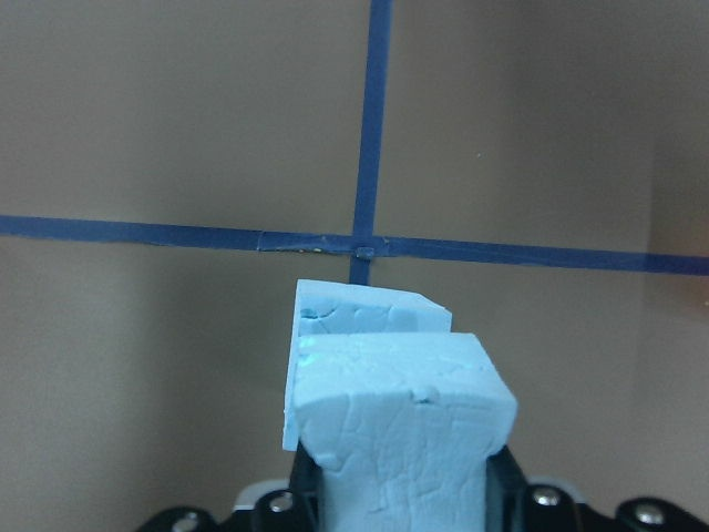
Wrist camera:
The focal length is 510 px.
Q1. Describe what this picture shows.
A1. A black gripper at the bottom holds a pale blue, foam-like block in front of another similar piece, over a grey-brown surface marked with crossing strips of dark blue tape.

Q2. How far away does the spot at pixel (680, 198) sit from the point where this was shot? Report lengths in cm. Answer in JSON.
A2. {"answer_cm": 26.8}

Q3. Give the range difference of the spot at pixel (244, 459) relative to the spot at pixel (459, 370). Report lengths in cm. Answer in JSON.
A3. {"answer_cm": 11.7}

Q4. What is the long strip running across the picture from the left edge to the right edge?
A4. A strip of blue tape

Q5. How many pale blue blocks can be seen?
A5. Two pale blue blocks can be seen.

Q6. distance from camera to the spot at pixel (558, 135)? Report lengths in cm. Answer in JSON.
A6. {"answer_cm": 25.8}

Q7. What's the depth to the held block at (401, 427)? Report lengths in cm. Answer in JSON.
A7. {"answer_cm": 12.8}

